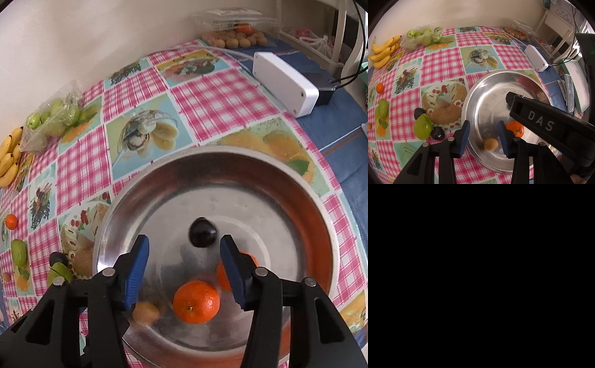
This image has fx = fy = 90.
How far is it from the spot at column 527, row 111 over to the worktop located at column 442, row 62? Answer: 24.6 cm
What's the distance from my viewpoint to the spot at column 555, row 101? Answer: 23.8 cm
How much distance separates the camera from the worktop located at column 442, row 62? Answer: 21.4 cm
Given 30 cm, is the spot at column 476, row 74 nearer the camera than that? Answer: Yes
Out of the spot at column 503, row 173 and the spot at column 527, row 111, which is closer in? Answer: The spot at column 527, row 111
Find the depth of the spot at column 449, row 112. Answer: 17.2 cm
